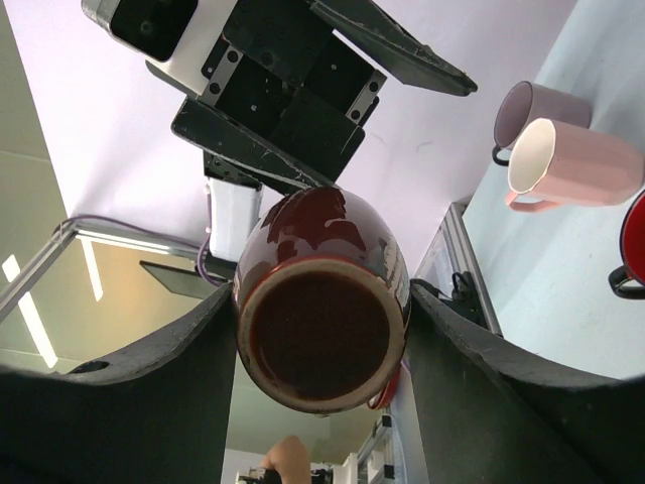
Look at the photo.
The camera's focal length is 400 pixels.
Q1. Compare the depth of the spot at pixel (483, 191) and the spot at pixel (135, 238); which is closer to the camera?
A1. the spot at pixel (483, 191)

Q2. depth from camera for the spot at pixel (219, 297)
A2. 4.7 in

Q3. Give me the range from the camera to the spot at pixel (605, 148).
A3. 15.6 in

Q4. Pick the nearer of the spot at pixel (294, 19) and the spot at pixel (153, 232).
A4. the spot at pixel (294, 19)

Q5. Check whether the distance from the camera to the spot at pixel (328, 130) is below 4 in.
A5. no

